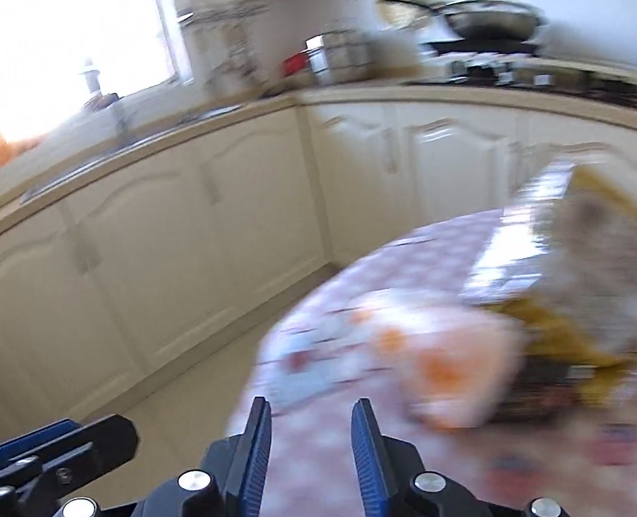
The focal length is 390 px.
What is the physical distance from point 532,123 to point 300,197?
0.884m

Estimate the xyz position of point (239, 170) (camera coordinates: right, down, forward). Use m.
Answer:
(-0.256, -0.294, 1.243)

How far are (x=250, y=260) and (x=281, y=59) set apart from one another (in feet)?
3.707

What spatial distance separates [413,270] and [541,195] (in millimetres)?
138

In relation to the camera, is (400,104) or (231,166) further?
(231,166)

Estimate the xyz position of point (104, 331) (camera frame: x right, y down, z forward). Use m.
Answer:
(-0.666, 0.210, 1.057)

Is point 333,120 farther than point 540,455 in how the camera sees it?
Yes

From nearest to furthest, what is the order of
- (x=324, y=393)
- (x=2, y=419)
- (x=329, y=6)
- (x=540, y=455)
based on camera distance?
(x=540, y=455) < (x=324, y=393) < (x=2, y=419) < (x=329, y=6)

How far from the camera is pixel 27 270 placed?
849mm

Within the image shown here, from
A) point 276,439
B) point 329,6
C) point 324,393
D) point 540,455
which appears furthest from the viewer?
point 329,6

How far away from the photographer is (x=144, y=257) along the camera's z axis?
3.594ft

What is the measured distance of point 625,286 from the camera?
165 mm

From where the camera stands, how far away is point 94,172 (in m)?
0.927

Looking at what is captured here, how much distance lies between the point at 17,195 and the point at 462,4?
66.59 inches

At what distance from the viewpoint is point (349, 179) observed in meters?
1.317

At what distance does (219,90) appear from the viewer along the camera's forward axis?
5.508ft

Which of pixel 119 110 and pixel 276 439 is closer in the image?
pixel 276 439

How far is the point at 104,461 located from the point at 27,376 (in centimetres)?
116.2

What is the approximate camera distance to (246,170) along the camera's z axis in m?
1.256

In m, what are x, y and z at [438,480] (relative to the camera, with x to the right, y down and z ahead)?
(0.027, 0.048, 0.072)

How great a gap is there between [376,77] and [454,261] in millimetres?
1552

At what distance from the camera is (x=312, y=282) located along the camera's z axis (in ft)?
5.232

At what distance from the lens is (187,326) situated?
4.138ft
